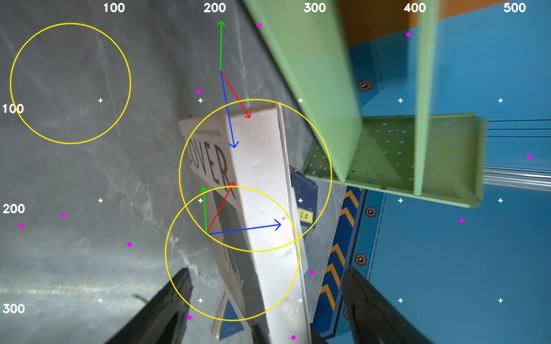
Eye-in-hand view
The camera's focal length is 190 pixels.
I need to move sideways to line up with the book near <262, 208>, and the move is 0.3cm to the left.
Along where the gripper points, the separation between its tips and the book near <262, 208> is 5.1cm.
